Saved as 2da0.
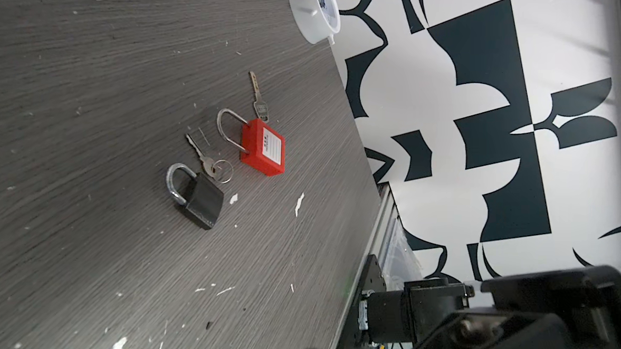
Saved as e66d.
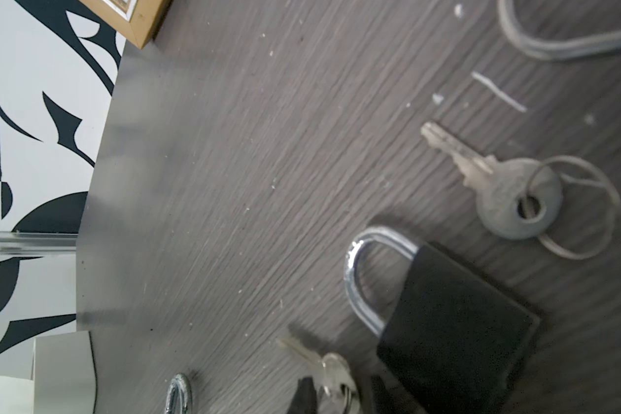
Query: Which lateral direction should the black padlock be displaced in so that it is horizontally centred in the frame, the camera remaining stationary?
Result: left
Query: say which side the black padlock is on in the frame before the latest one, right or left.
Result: left
